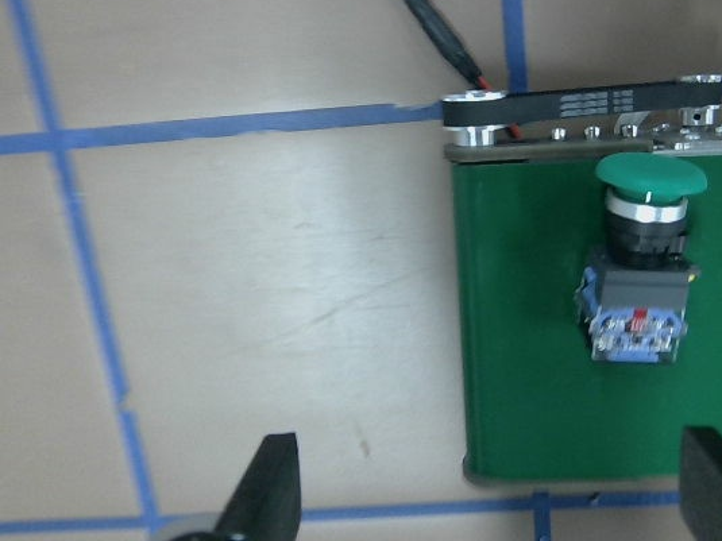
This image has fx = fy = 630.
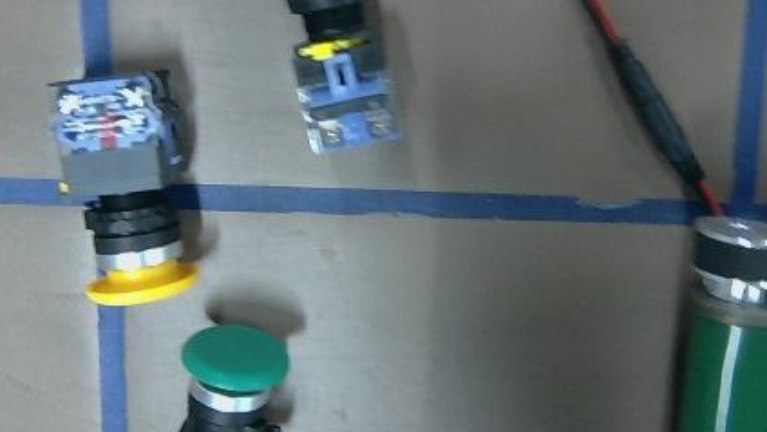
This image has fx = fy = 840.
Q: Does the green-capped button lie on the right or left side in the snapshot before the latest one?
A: right
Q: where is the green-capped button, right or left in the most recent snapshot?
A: left
